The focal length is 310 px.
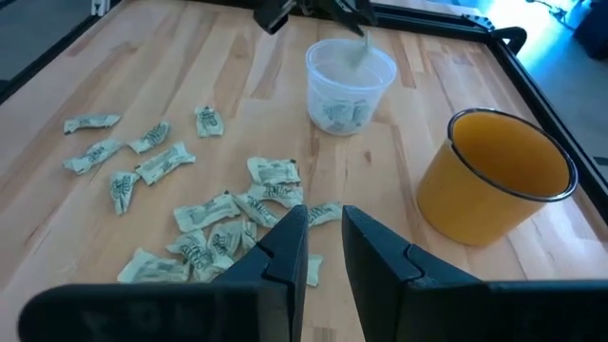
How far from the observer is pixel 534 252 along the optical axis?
318 mm

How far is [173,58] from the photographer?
46.8cm

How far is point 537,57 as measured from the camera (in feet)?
8.131

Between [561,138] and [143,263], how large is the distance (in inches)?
21.38

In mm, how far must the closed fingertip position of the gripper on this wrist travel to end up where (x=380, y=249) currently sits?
39

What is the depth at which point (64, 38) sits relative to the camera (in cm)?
47.1

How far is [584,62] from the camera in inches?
98.23

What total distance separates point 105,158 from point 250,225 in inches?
6.95

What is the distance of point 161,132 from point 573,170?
0.410m

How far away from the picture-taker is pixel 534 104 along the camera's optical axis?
0.488 metres

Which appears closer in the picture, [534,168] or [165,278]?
[165,278]

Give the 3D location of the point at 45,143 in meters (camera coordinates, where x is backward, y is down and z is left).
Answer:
(-0.335, -0.028, 0.281)

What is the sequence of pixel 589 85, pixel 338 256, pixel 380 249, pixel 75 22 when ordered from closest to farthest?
pixel 380 249, pixel 338 256, pixel 75 22, pixel 589 85

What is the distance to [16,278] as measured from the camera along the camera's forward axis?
9.67 inches

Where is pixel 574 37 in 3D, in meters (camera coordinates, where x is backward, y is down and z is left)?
(-2.810, -1.212, -2.499)

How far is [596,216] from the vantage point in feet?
1.178

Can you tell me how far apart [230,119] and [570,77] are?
9.579 ft

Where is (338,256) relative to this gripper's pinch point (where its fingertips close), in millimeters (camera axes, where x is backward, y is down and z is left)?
(-182, 63, -24)

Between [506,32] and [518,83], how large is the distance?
14.5cm

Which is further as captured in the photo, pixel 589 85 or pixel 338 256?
pixel 589 85

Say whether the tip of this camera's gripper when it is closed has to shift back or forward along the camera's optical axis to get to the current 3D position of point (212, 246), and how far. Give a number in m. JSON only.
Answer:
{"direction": "forward", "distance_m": 0.165}

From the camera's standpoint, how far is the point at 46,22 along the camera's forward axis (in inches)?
83.17

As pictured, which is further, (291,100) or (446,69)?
(446,69)

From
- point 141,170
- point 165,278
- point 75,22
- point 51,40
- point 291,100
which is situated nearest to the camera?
point 165,278

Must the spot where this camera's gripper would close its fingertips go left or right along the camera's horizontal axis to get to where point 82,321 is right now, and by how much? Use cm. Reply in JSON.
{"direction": "left", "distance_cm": 3.6}

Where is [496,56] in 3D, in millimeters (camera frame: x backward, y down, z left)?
(-593, -219, -377)

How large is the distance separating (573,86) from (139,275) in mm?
2967
